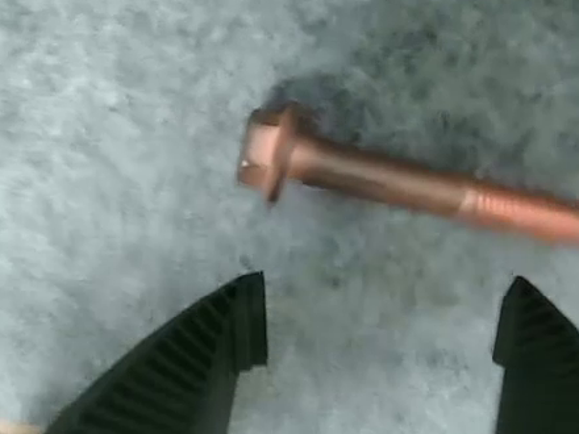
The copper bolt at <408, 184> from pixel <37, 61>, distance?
8.1 centimeters
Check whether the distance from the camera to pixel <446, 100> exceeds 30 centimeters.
no
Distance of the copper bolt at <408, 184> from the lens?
11.9 centimeters
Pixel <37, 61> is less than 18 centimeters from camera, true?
yes
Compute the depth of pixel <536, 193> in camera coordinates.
12.4 centimeters
